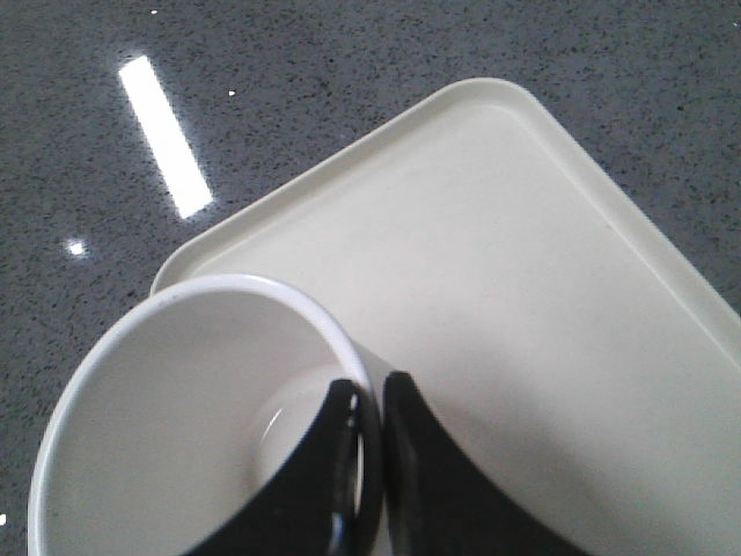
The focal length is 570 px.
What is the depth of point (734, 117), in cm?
26.6
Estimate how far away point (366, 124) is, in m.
0.32
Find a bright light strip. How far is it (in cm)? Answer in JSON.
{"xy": [189, 190], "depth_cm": 32.6}
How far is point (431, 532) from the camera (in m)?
0.06
